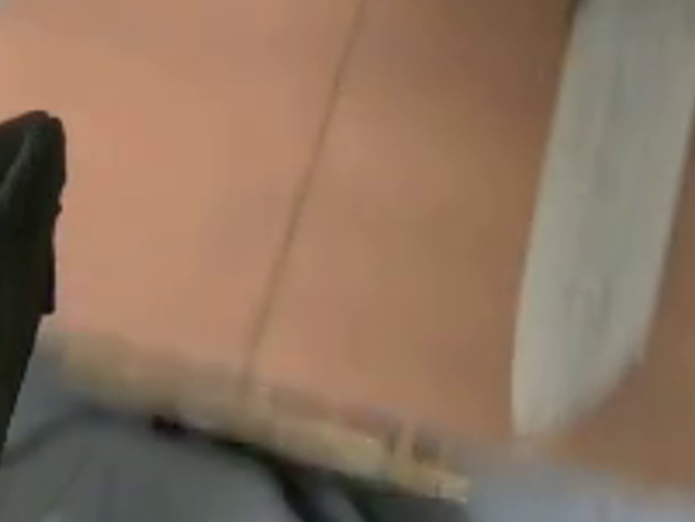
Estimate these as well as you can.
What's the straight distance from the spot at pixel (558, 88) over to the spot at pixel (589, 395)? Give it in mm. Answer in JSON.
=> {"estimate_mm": 105}
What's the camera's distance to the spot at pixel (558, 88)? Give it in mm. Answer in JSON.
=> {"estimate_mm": 377}
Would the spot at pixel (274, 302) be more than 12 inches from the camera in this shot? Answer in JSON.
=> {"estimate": true}
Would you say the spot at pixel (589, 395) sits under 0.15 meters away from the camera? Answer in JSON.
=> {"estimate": false}
